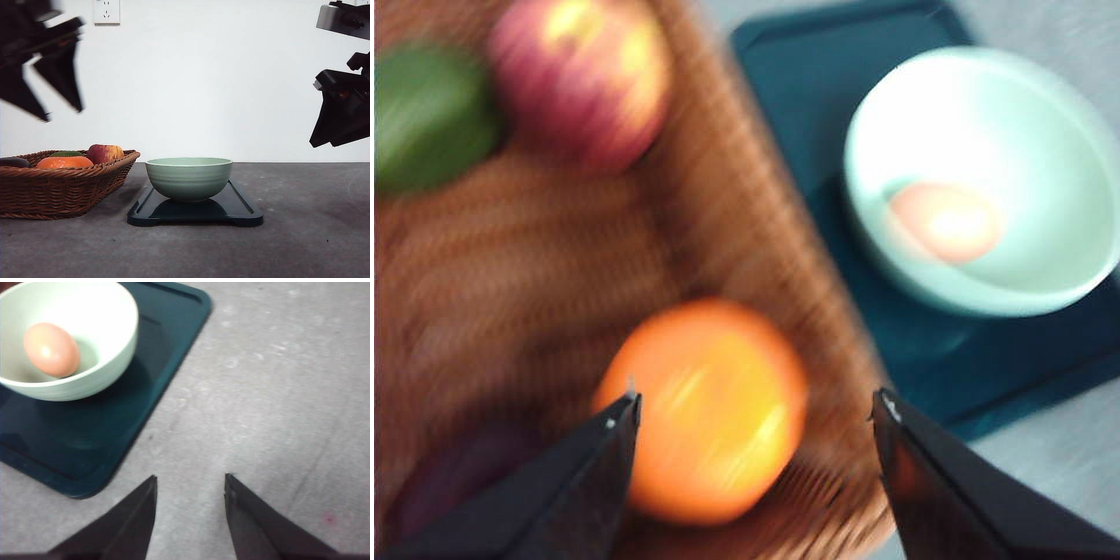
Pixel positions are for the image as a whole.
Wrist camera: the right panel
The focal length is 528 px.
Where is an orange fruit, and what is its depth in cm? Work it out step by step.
Pixel: (712, 408)
Endpoints: (666, 311), (746, 511)
Span in the image = √((746 − 666)² + (511 − 311)²) = 215 px
True span ≈ 7.8 cm
Distance = focal length × true span ÷ span in the image = 528 × 7.8 ÷ 215 = 19.2 cm
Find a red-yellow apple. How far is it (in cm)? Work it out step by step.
Pixel: (584, 76)
Endpoints: (496, 85), (670, 85)
Span in the image = 670 − 496 = 174 px
True span ≈ 7.2 cm
Distance = focal length × true span ÷ span in the image = 528 × 7.2 ÷ 174 = 21.8 cm
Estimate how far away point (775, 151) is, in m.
0.30
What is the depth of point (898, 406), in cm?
11.6
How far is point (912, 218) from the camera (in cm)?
28.6
